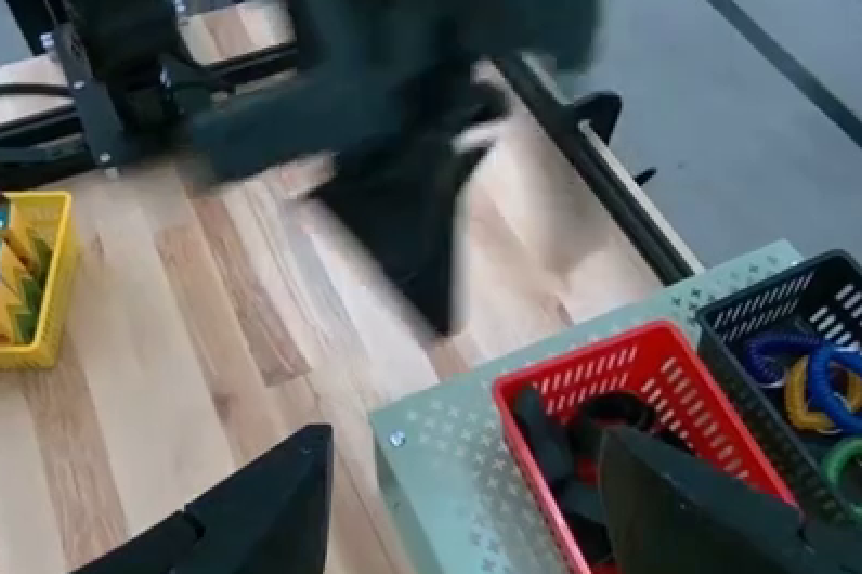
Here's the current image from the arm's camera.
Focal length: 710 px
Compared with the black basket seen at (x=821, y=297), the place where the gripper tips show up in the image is lower.
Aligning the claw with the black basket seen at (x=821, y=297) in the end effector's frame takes 0.25 metres right and 0.08 metres down.
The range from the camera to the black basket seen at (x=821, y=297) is 0.43 metres.
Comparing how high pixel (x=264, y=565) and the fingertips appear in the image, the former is lower.
